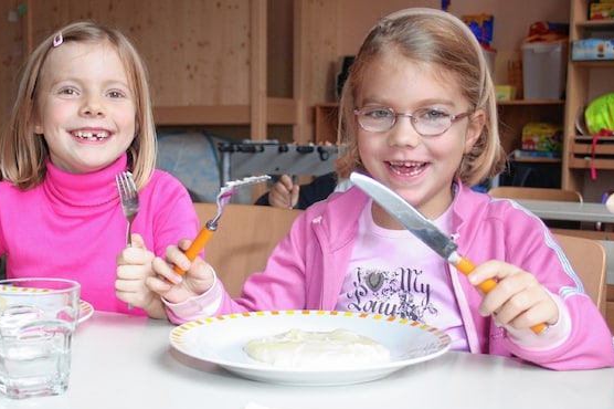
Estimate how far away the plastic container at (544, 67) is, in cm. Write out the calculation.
Endpoints: (544, 41), (544, 100)
Real size ≈ 38.4 cm
Apparent size = 100 - 41 = 59 px
Focal length ≈ 870 px
Distance = focal length * real size / apparent size = 870 * 38.4 / 59 = 566.2 cm
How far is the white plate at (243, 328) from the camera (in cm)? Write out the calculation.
Endpoints: (169, 344), (450, 344)
Real size ≈ 32.5 cm
Apparent size = 450 - 169 = 281 px
Distance = focal length * real size / apparent size = 870 * 32.5 / 281 = 100.6 cm
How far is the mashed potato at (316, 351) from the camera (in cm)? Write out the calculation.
Endpoints: (243, 350), (388, 351)
Real size ≈ 14.8 cm
Apparent size = sqrt((388 - 243)^2 + (351 - 350)^2) = 145 px
Distance = focal length * real size / apparent size = 870 * 14.8 / 145 = 88.8 cm
